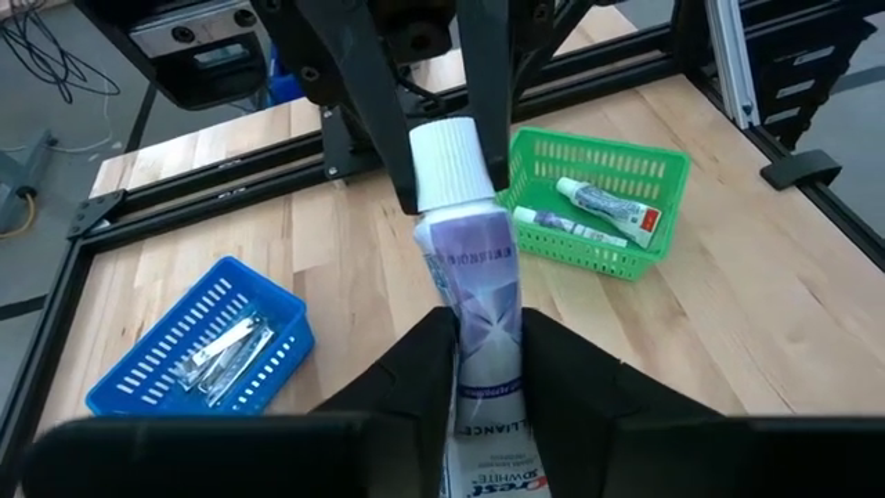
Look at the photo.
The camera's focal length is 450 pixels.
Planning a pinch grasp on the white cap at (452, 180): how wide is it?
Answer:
14mm
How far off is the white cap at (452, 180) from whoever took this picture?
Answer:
90mm
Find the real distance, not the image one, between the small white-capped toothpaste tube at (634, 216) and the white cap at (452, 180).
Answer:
331mm
